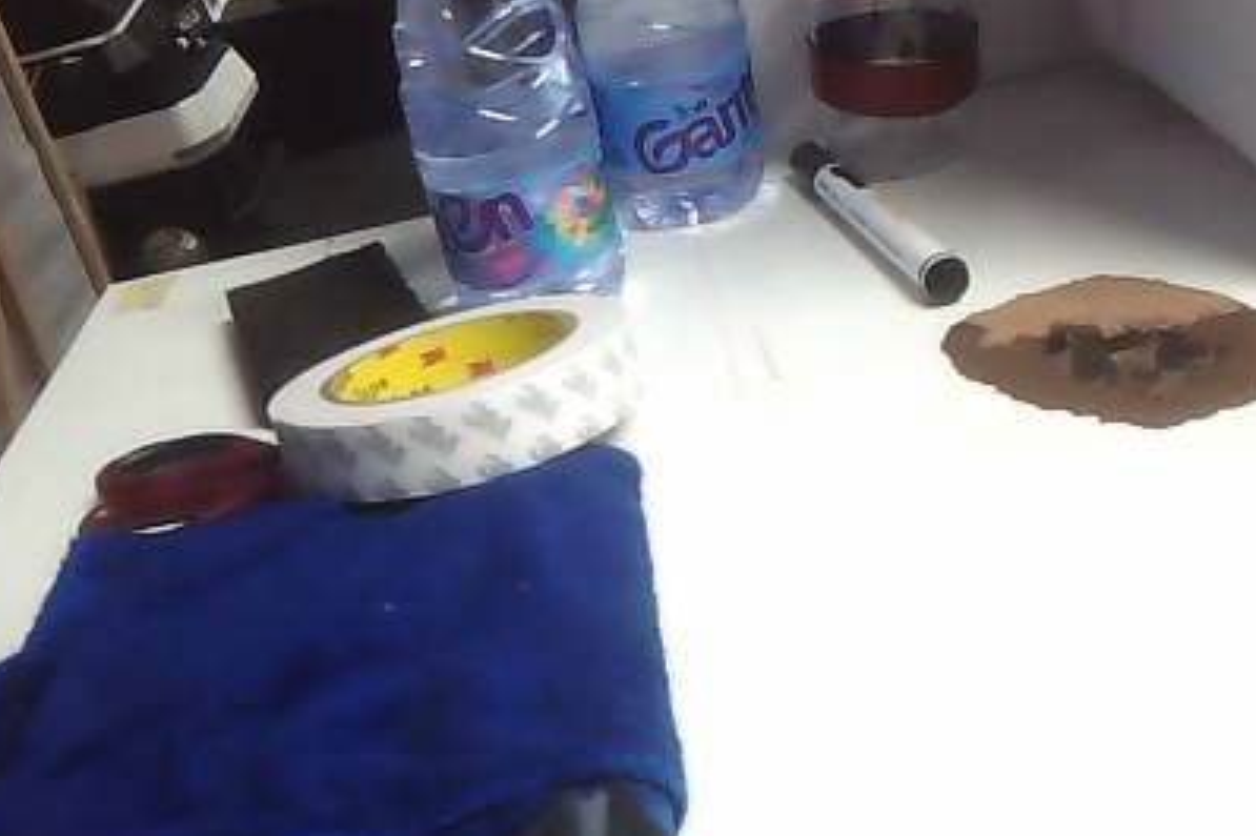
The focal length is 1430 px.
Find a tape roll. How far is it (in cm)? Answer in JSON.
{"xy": [452, 389], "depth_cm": 42.2}
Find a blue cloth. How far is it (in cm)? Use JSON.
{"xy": [219, 796], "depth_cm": 33.0}
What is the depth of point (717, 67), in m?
0.550
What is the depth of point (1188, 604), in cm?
33.2
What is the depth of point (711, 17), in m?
0.545
